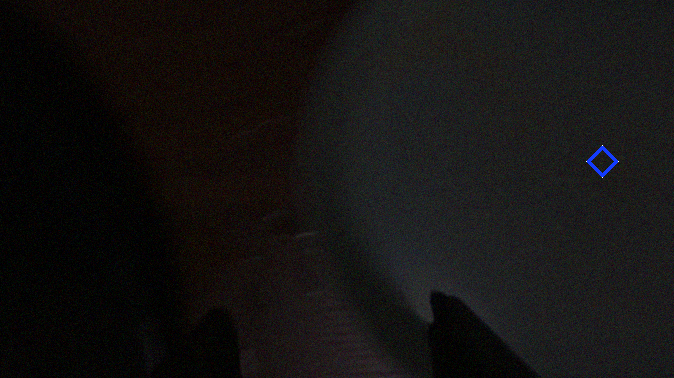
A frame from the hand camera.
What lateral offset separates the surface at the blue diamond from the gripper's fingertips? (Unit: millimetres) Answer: right by 97 mm
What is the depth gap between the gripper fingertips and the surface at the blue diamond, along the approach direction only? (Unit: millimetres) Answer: 102 mm
